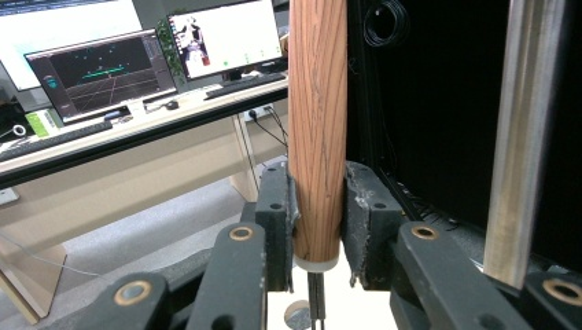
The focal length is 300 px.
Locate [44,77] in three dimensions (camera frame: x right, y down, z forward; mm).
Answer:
(-1323, -470, 1586)

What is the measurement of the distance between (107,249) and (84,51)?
4.150 ft

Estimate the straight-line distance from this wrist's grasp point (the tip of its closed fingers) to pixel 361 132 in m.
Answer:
1.423

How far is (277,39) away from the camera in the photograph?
7.064ft

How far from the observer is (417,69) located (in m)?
1.264

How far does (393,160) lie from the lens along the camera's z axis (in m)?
1.623

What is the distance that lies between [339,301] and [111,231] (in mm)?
2310

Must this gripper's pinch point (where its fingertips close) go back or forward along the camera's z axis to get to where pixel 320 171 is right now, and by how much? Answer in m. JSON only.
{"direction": "back", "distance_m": 0.020}

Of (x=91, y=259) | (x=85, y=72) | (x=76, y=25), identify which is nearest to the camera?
(x=85, y=72)

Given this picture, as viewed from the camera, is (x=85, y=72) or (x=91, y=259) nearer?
(x=85, y=72)

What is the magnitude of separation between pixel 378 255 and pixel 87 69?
6.738 feet

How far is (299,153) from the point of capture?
94 millimetres

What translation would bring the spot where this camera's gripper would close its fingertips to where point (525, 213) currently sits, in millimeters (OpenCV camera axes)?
(95, 14, 19)

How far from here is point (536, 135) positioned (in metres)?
0.117

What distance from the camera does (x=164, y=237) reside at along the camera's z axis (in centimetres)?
205.7

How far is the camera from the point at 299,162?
9.4cm

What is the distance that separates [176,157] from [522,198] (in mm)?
1682

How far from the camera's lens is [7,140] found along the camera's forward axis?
5.876ft

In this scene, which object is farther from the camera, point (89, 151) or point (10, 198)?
point (10, 198)

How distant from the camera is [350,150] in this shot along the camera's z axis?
5.203 ft

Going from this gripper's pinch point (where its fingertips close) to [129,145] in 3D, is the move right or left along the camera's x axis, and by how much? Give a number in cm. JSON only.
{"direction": "left", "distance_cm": 56.7}

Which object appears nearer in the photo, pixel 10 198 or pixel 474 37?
pixel 474 37

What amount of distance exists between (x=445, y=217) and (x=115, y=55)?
2004mm

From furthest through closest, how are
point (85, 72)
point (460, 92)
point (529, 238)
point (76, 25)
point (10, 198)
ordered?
point (76, 25)
point (85, 72)
point (10, 198)
point (460, 92)
point (529, 238)

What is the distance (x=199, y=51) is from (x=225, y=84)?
0.261 meters

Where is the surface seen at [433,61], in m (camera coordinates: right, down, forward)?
(0.570, -0.417, 1.190)

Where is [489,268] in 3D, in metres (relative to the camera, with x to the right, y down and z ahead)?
(0.104, 0.054, 0.155)
